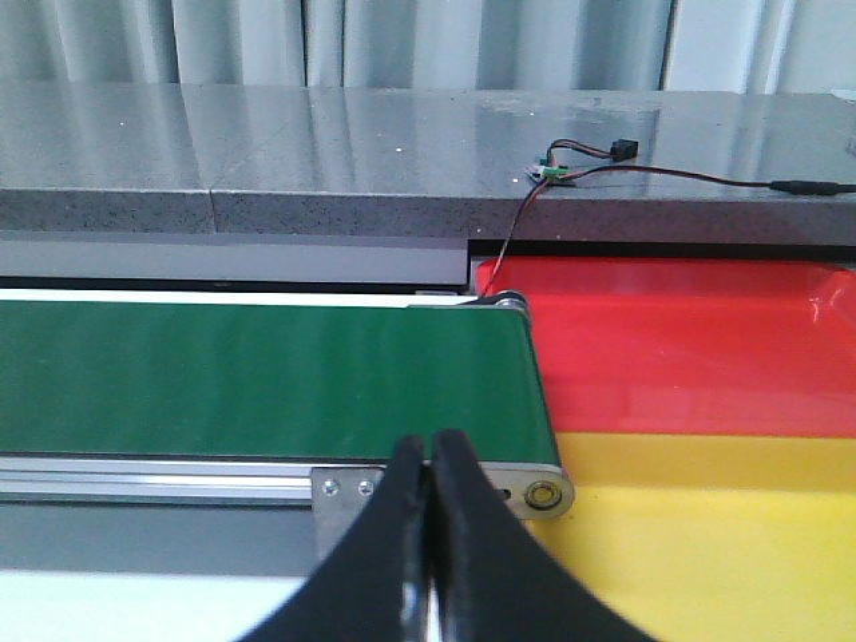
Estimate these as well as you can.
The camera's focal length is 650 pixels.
How far in front of the tool tip does the red tray at (693, 347) sit along the gripper's axis, ignoring sideways offset? -> Approximately 37.1 cm
How far does the red tray at (693, 347) sit to either side of the jaws? -> 21.0 cm to the right
